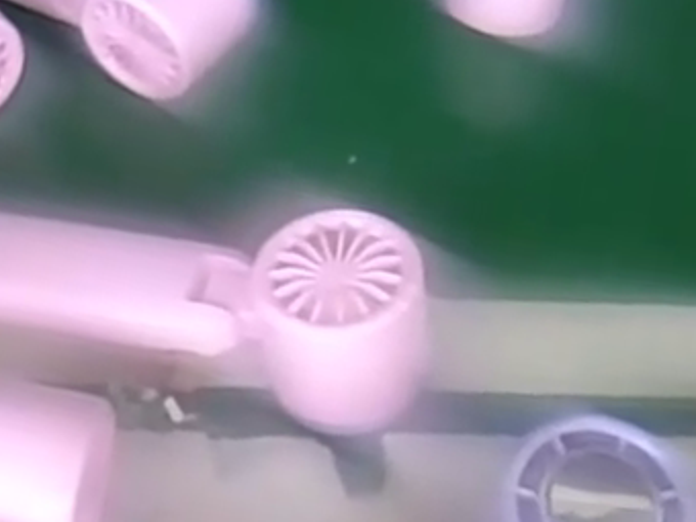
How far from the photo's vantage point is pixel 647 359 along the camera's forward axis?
491 millimetres

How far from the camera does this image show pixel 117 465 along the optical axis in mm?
407

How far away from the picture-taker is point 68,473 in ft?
1.165

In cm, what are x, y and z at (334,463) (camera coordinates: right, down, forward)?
(-0.4, 6.5, 41.4)

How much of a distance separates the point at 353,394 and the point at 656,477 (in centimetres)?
10.1

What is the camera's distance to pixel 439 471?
1.340 feet

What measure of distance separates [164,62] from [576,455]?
249 millimetres

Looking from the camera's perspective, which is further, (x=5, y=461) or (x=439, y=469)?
(x=439, y=469)

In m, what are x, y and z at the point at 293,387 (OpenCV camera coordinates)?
(-0.017, 0.040, 0.411)

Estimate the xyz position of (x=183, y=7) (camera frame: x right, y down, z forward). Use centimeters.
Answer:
(-6.6, -10.2, 51.1)

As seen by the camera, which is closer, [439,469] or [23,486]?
[23,486]

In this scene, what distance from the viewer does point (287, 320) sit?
39.8 centimetres

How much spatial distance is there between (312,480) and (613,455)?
10.4cm

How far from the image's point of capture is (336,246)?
1.361 ft

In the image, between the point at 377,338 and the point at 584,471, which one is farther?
the point at 377,338

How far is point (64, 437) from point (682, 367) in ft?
0.800

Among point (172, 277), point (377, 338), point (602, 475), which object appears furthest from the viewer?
point (172, 277)

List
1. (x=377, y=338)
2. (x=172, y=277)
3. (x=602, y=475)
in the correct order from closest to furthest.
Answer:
(x=602, y=475), (x=377, y=338), (x=172, y=277)

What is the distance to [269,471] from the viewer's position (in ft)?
1.350

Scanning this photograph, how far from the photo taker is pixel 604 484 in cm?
34.7

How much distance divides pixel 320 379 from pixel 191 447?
0.049m

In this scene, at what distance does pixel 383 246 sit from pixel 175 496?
0.335ft

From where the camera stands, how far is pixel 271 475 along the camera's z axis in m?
0.411
